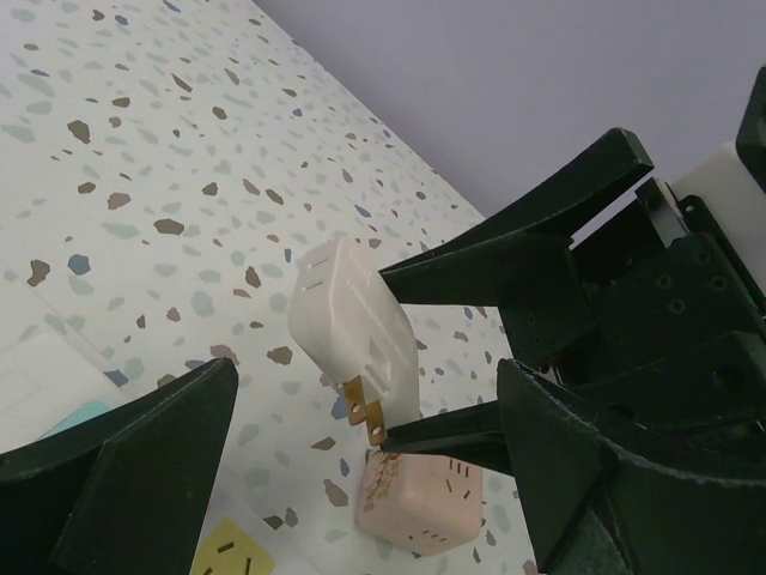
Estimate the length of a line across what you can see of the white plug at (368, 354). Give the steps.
Real size ≈ 7.2 cm
Edges: (304, 256), (413, 421)
Size in pixels = √((413 - 304)² + (421 - 256)²) = 198 px
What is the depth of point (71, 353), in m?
0.226
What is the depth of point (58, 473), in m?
0.068
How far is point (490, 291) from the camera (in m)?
0.222
